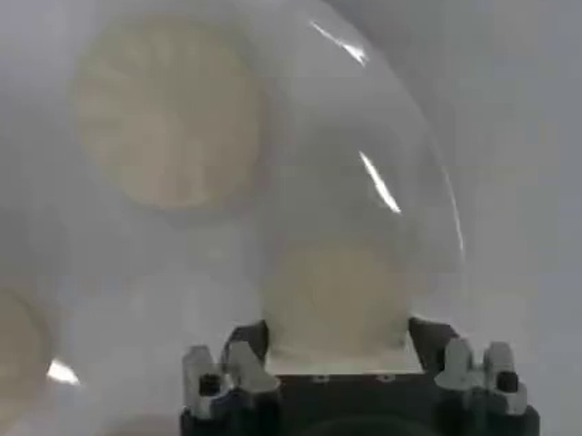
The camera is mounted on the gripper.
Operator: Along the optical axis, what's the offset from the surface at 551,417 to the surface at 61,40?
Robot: -8.5 cm
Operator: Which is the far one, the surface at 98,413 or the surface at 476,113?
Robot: The surface at 476,113
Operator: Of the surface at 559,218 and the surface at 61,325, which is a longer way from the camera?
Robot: The surface at 559,218
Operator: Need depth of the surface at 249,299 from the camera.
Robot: 22.9 cm
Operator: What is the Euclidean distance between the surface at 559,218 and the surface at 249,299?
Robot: 19.6 cm
